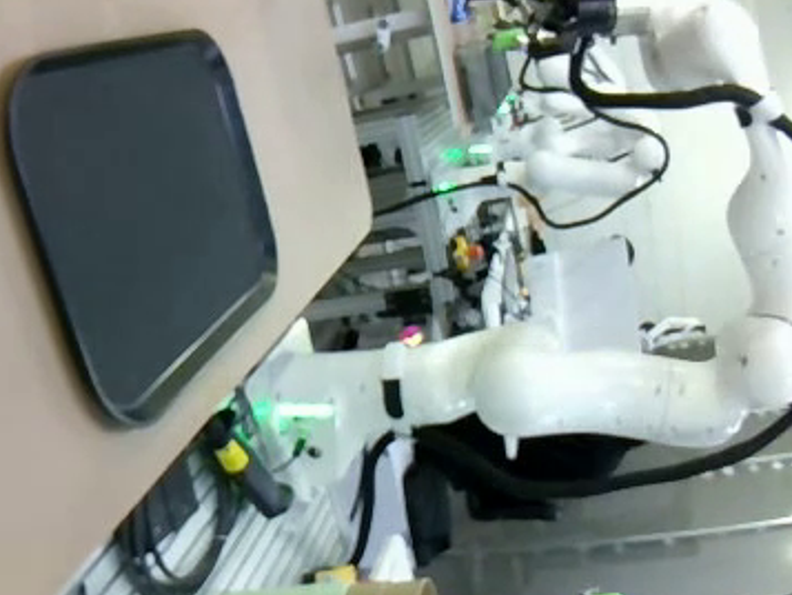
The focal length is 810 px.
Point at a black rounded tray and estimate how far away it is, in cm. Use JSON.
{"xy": [149, 218], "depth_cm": 61.3}
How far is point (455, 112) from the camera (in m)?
2.187
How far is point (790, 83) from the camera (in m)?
3.950
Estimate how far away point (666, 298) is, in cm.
443.0
